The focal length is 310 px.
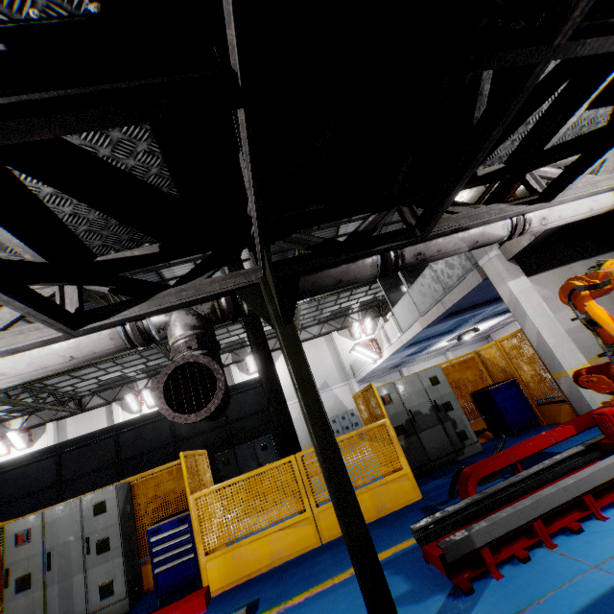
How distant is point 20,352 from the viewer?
3.02 meters

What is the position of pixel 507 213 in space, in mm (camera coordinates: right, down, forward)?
(2619, -1225, 4020)

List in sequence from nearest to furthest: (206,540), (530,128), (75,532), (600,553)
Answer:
(600,553) → (530,128) → (206,540) → (75,532)

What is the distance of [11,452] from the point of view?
1936 cm

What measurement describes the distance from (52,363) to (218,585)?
15.0 feet

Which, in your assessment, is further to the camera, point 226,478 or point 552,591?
point 226,478

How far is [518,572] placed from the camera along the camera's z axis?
2.84 m

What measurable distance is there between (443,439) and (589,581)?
5194 millimetres

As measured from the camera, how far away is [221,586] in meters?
5.03

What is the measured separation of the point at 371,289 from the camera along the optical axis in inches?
858

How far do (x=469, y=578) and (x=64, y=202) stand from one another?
5128 mm

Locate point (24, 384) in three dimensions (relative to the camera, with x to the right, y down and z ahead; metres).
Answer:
(-12.98, 3.55, 14.10)

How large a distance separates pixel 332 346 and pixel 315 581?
1979 centimetres

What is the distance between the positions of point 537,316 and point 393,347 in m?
8.27

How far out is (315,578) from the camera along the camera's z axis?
4227 millimetres

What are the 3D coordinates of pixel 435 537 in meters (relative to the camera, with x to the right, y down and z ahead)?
(1.46, 2.64, 3.51)

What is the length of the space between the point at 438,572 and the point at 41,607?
7.33 m

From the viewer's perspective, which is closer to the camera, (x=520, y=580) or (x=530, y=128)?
(x=520, y=580)

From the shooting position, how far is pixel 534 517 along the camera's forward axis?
10.2 ft

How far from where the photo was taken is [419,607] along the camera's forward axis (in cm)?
287

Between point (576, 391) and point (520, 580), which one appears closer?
point (520, 580)

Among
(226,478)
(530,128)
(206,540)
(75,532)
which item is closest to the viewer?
(530,128)

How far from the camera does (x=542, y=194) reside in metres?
4.22
